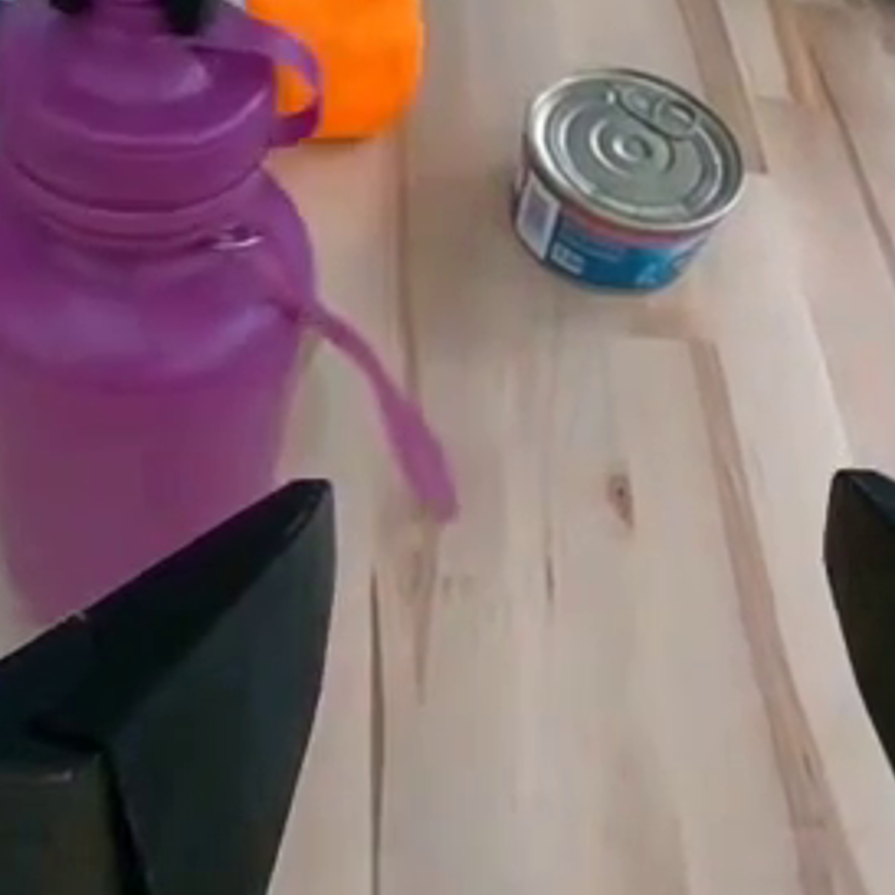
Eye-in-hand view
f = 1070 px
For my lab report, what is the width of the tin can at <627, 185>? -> 0.081 meters.
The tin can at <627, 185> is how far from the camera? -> 0.392 meters.
